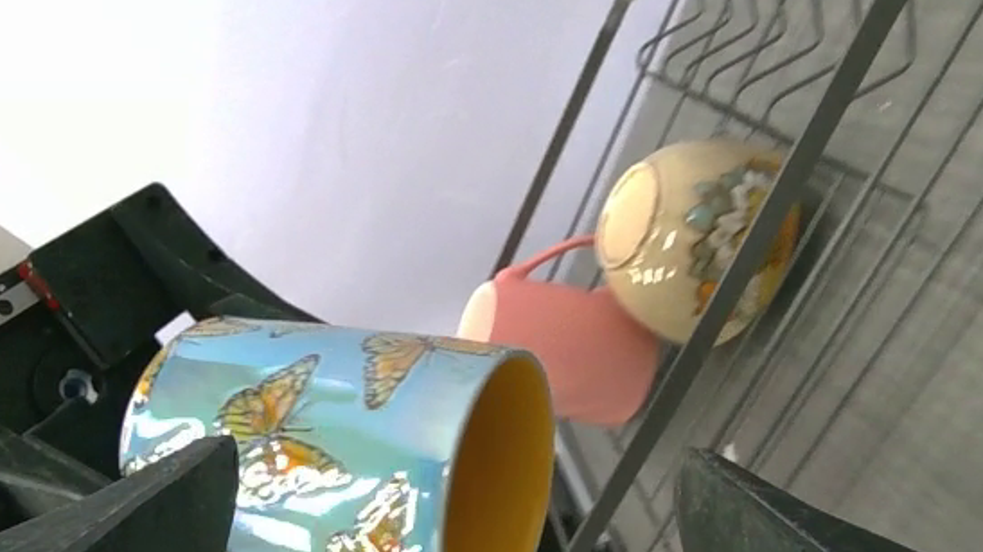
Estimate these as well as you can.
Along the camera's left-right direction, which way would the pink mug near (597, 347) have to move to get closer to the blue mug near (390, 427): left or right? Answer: left
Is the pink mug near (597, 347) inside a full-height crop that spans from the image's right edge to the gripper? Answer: yes
